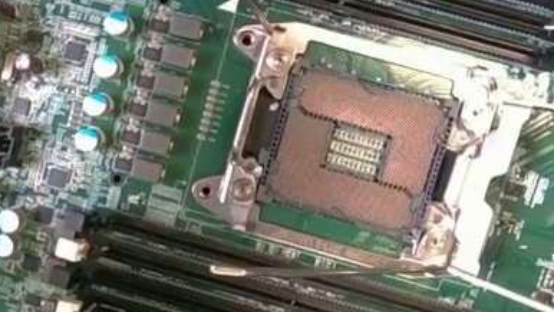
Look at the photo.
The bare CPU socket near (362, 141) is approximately 5.9cm in width.
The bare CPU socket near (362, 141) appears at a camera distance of 20.0cm.
